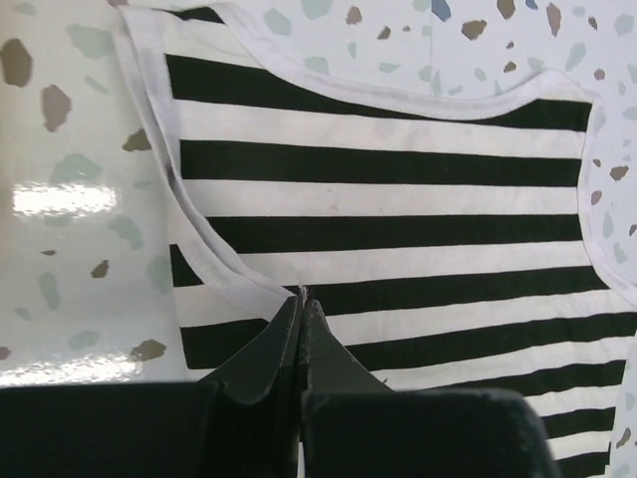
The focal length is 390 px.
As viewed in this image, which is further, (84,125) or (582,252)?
(582,252)

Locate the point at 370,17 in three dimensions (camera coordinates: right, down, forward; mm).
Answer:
(26, -129, 221)

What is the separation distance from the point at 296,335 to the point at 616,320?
1.018 feet

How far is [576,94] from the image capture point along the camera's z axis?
271 mm

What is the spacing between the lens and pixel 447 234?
9.74 inches

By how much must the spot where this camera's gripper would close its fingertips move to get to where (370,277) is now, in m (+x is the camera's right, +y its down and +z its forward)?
(0.036, -0.003, 0.085)

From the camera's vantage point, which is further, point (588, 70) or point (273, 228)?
point (588, 70)

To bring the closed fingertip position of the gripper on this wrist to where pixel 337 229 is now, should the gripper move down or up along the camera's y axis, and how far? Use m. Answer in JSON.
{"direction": "up", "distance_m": 0.032}

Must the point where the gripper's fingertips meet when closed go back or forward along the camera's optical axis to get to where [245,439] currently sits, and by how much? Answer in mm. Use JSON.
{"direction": "back", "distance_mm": 99}

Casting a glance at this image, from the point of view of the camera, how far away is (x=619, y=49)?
0.28 m

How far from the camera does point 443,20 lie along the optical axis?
0.772 ft

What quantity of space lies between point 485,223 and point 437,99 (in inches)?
3.39

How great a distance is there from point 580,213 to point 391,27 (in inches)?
7.49

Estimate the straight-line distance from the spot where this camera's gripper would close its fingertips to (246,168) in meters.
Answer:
0.09

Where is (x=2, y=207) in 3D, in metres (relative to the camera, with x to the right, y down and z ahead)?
(-0.148, -0.016, 0.175)

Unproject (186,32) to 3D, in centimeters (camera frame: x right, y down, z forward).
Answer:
(-6.9, -10.5, 19.2)

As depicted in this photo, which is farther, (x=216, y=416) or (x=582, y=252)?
(x=582, y=252)

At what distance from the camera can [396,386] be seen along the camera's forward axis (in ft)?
0.80

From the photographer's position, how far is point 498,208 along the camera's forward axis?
0.847ft

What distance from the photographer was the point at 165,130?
0.627ft

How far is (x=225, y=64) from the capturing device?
0.652ft

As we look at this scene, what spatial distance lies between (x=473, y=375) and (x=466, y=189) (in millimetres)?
126

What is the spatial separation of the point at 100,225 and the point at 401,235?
0.539ft

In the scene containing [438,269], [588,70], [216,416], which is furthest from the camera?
[588,70]

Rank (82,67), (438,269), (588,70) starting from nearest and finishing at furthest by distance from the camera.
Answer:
(82,67) < (438,269) < (588,70)

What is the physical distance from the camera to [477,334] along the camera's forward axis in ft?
0.85

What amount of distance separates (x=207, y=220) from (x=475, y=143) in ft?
0.57
